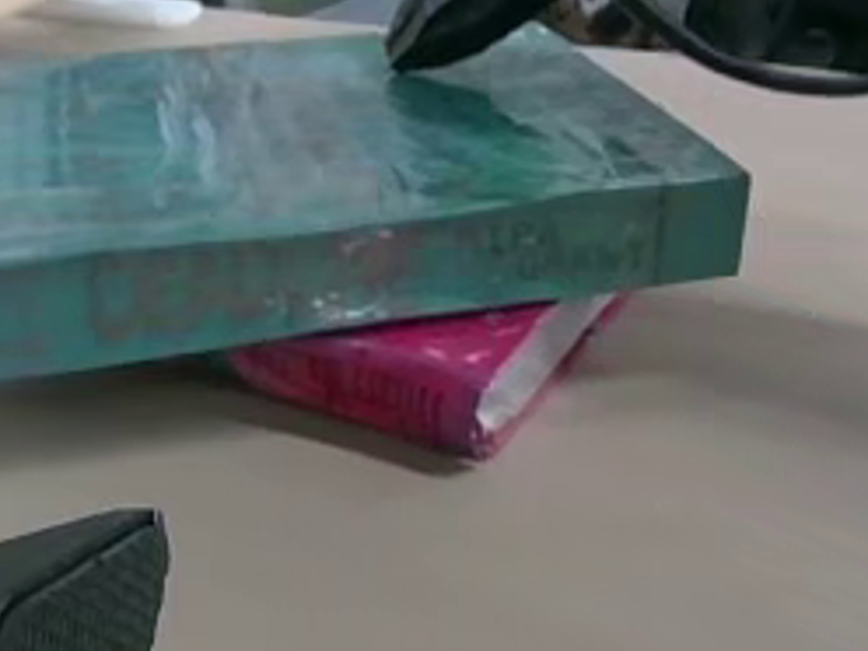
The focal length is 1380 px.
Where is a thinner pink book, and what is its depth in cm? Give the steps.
Pixel: (418, 365)
Opposite edges: (425, 321), (442, 453)
Size in the image = √((442 − 425)² + (453 − 321)²) = 133 px
Actual size ≈ 3.5 cm
Depth = focal length × actual size / size in the image = 1380 × 3.5 / 133 = 36.3 cm
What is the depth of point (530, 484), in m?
0.337
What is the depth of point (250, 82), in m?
0.437
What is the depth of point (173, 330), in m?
0.336
